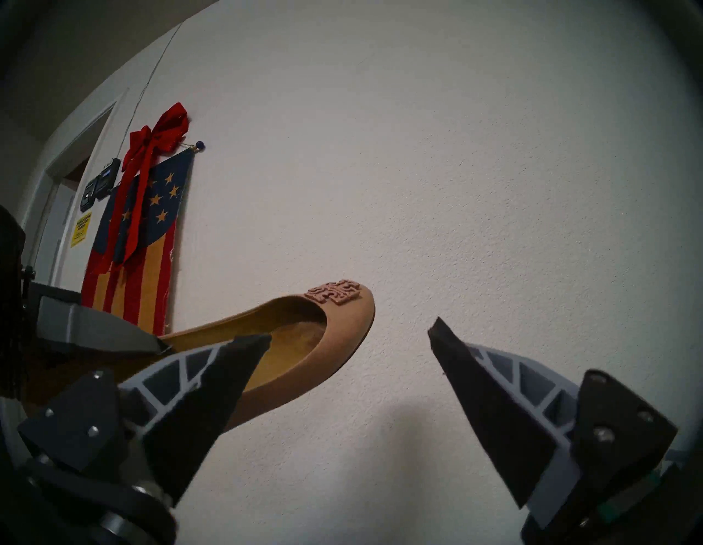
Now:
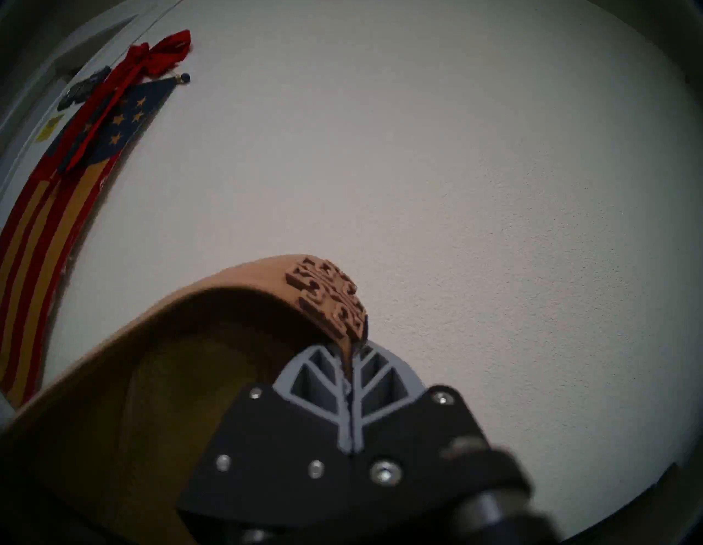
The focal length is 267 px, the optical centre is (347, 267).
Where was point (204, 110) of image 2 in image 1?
[232, 167]
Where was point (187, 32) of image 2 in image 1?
[179, 104]
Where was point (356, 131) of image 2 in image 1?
[367, 137]
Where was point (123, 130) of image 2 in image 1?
[166, 206]
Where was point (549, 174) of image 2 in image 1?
[539, 112]
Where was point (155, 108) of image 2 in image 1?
[186, 179]
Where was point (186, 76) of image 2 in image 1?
[200, 144]
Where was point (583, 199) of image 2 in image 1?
[575, 122]
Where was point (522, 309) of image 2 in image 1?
[559, 230]
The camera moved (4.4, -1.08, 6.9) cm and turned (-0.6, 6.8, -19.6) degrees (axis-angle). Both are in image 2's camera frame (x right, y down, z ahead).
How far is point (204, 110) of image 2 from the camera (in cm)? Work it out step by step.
Same point in image 1: (232, 167)
Lens distortion: too large to triangulate
Depth ≈ 45.9 cm
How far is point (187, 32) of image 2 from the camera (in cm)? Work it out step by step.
Same point in image 1: (179, 104)
Lens distortion: too large to triangulate
Depth ≈ 55.7 cm
